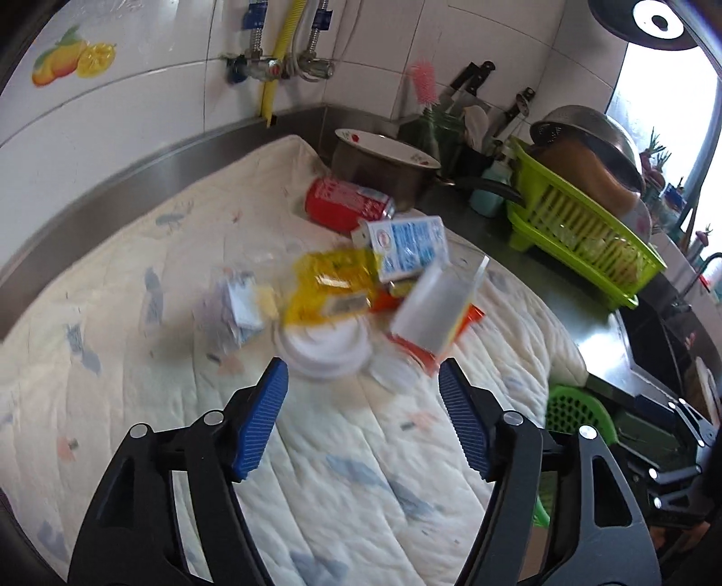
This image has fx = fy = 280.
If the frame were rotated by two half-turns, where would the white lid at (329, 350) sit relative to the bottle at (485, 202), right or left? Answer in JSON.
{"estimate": "left"}
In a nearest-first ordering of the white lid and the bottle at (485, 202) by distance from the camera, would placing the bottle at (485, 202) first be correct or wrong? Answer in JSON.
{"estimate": "wrong"}
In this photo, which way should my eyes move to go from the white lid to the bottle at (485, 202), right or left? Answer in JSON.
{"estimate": "right"}
